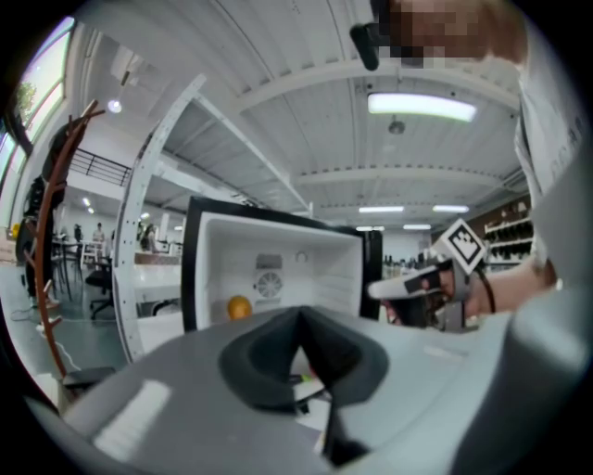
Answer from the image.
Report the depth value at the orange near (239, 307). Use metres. 0.305 m
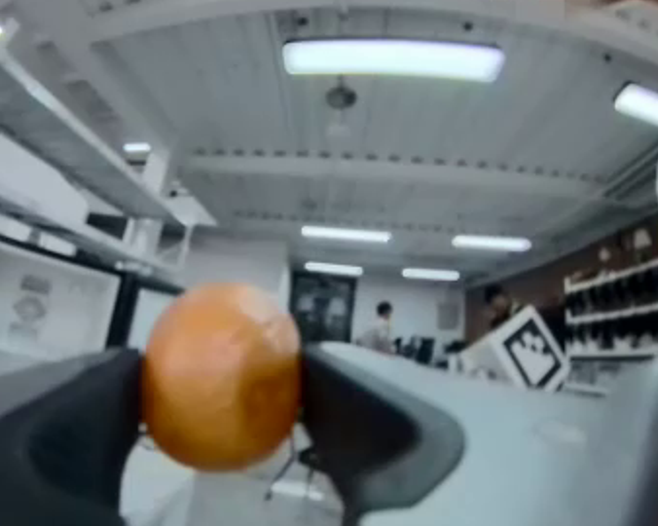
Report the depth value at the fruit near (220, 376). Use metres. 0.099 m
